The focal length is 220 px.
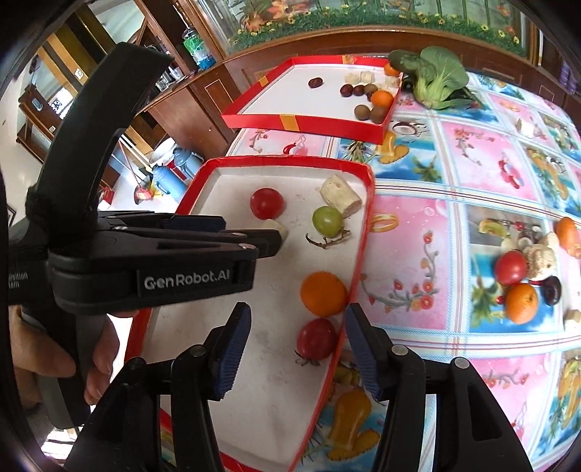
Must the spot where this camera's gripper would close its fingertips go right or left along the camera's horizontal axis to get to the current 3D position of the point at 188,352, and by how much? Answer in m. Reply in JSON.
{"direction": "left", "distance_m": 0.044}

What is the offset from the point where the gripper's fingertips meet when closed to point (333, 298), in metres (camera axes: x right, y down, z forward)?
(0.026, -0.001, 0.027)

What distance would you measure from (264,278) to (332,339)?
86 millimetres

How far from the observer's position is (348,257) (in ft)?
0.628

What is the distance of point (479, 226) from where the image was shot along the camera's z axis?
6.50 inches

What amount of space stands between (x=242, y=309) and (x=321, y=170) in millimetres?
170

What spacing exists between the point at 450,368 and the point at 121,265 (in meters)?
0.119

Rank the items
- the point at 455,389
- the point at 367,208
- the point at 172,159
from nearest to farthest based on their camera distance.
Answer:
the point at 455,389, the point at 367,208, the point at 172,159

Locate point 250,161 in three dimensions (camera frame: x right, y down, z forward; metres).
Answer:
(-0.054, -0.103, 0.242)

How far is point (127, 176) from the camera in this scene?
2.346 metres

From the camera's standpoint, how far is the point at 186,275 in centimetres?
7.1

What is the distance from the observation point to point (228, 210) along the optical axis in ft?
0.819

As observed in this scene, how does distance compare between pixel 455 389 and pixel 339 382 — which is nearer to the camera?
pixel 455 389

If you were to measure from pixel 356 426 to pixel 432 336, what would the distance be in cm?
9.6

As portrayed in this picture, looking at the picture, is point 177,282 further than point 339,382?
No

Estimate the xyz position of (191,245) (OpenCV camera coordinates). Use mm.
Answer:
(-39, -1, 77)

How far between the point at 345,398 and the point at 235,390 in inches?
3.76

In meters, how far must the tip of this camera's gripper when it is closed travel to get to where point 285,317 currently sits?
0.059

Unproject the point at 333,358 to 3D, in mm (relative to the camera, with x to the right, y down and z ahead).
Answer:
(26, 77, 144)

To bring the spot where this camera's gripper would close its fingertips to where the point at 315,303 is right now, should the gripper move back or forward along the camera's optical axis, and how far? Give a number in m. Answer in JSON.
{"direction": "forward", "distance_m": 0.029}

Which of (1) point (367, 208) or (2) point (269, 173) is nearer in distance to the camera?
(1) point (367, 208)

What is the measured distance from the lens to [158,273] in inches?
2.46

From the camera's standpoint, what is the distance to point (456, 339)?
138 mm

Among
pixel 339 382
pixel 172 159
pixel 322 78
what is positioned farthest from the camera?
pixel 172 159

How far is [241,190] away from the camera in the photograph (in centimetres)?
25.8

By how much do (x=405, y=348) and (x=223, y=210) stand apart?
23.6 centimetres

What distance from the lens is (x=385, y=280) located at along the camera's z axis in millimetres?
179
